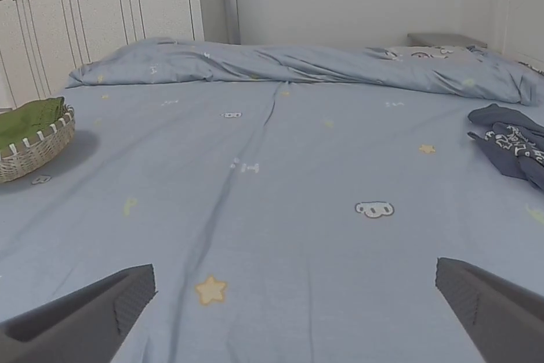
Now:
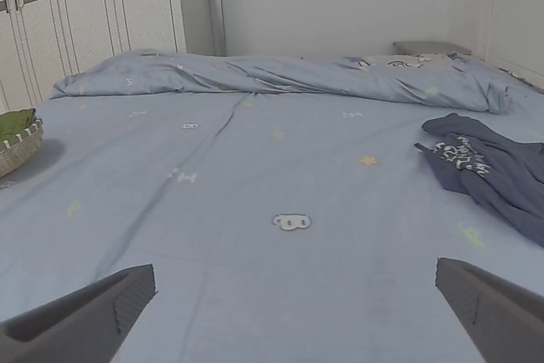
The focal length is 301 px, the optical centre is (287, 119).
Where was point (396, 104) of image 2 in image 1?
[433, 95]
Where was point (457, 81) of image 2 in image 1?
[491, 73]
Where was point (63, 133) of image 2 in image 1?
[92, 123]
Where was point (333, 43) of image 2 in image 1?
[348, 33]
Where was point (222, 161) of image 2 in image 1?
[282, 150]
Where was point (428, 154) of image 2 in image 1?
[481, 142]
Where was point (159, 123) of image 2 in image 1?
[197, 112]
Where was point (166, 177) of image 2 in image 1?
[227, 168]
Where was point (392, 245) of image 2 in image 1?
[475, 227]
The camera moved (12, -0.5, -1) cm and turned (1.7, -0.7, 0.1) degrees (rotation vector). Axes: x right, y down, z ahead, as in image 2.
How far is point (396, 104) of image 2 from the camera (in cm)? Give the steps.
In image 1: (433, 95)
Lens distortion: too large to triangulate
Depth ≈ 80.6 cm
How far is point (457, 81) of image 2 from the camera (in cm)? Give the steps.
In image 1: (491, 73)
Lens distortion: too large to triangulate
Depth ≈ 75.4 cm
